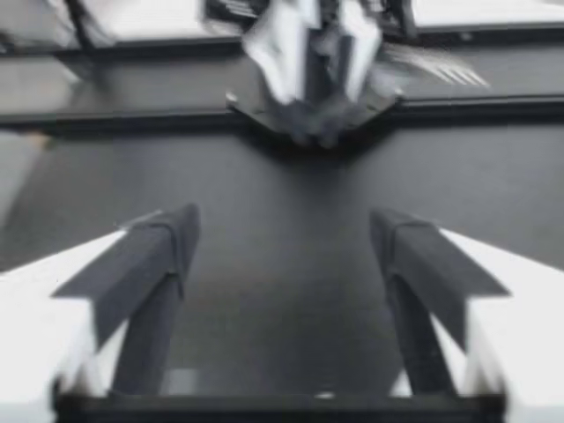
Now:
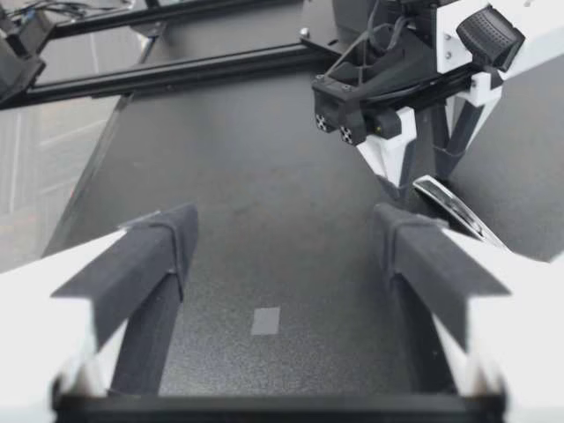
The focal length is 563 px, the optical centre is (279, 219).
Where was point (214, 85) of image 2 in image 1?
[144, 137]
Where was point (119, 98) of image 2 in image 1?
[48, 138]
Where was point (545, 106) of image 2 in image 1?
[434, 195]
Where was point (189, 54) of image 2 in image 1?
[121, 101]
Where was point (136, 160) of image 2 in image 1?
[61, 206]
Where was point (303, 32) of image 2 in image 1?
[232, 98]
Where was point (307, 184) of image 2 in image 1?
[224, 248]
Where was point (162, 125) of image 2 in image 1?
[90, 172]
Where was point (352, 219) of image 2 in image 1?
[262, 286]
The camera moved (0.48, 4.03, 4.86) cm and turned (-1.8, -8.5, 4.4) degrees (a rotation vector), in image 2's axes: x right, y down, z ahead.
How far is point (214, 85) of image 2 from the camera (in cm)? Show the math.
Match in image 1: (144, 137)
Lens distortion: small
With the camera's turn undone = (144, 137) rotated by (1.8, 8.5, -4.4) degrees = (223, 128)
Parallax in y = 128 - 85 = 43 px
Pixels from centre = 128 - 219 = -91 px
Depth = (focal length * move down - pixels from centre * move ahead) / parallax = (563 * 4.03 - (-91) * 4.86) / 43 = (2268.89 - (-442.26)) / 43 = 2711.15 / 43 = 63.1 cm
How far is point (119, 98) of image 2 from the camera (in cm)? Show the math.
Match in image 1: (48, 138)
Lens distortion: small
With the camera's turn undone = (48, 138) rotated by (1.8, 8.5, -4.4) degrees = (134, 138)
Parallax in y = 138 - 98 = 40 px
Pixels from centre = 138 - 219 = -81 px
Depth = (focal length * move down - pixels from centre * move ahead) / parallax = (563 * 4.03 - (-81) * 4.86) / 40 = (2268.89 - (-393.66)) / 40 = 2662.55 / 40 = 66.6 cm
